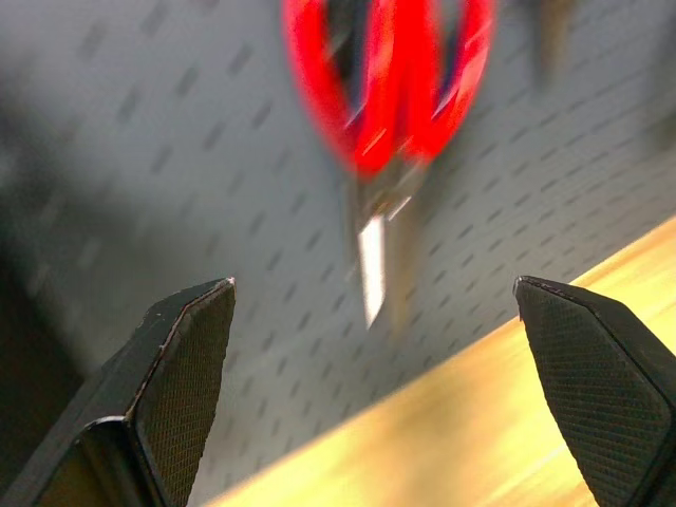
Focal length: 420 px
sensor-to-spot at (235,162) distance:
19 cm
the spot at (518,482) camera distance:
25 cm
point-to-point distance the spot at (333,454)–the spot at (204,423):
24 cm
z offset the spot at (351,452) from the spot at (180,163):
11 cm
